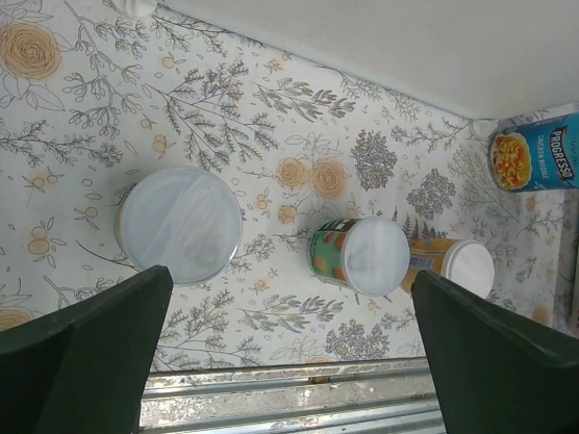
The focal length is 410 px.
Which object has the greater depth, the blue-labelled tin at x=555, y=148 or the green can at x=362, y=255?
The blue-labelled tin.
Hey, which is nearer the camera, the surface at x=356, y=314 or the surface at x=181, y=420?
The surface at x=181, y=420.
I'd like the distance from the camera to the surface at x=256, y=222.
36.4 cm.
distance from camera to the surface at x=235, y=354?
35.4 cm.
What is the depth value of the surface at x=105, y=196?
31.0 cm.
